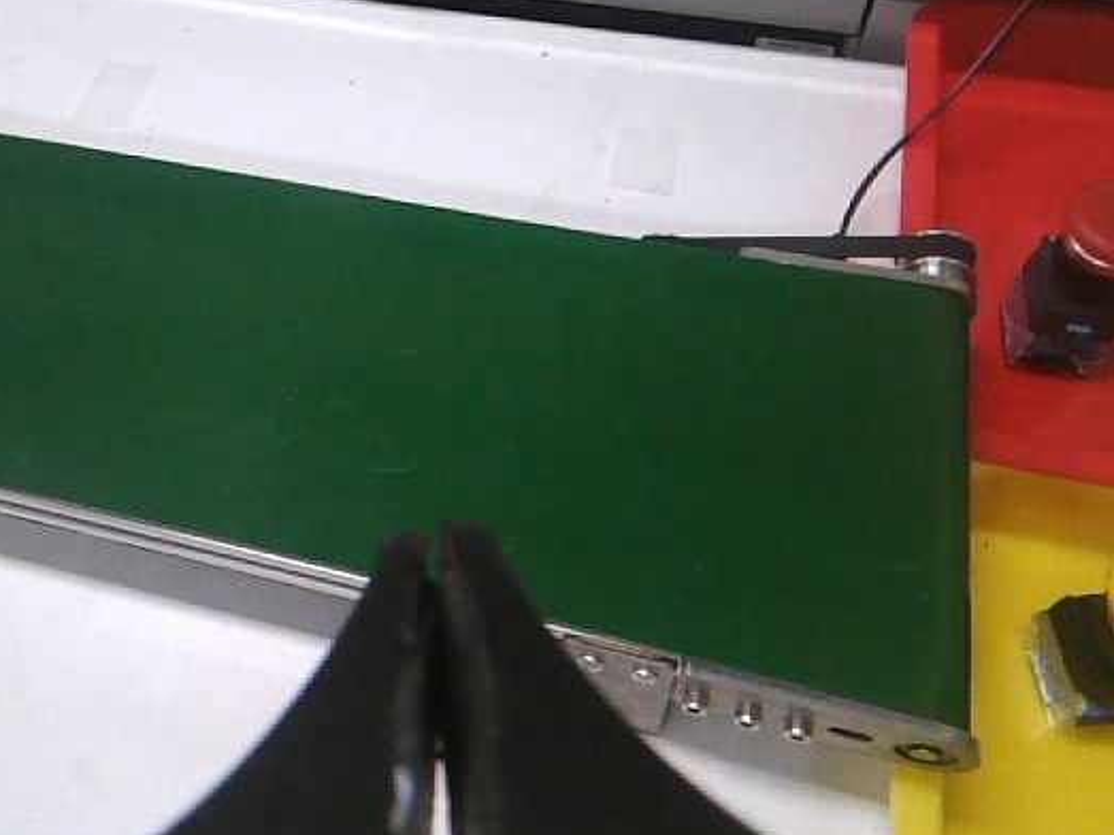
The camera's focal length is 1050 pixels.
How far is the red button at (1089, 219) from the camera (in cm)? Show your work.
True span ≈ 3.0 cm
Edges: (1089, 184), (1089, 269)
Span in the image = 269 − 184 = 85 px
Depth = focal length × true span / span in the image = 1050 × 3.0 / 85 = 37.1 cm
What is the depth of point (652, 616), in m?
0.305
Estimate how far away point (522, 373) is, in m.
0.356
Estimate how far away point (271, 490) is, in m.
0.338
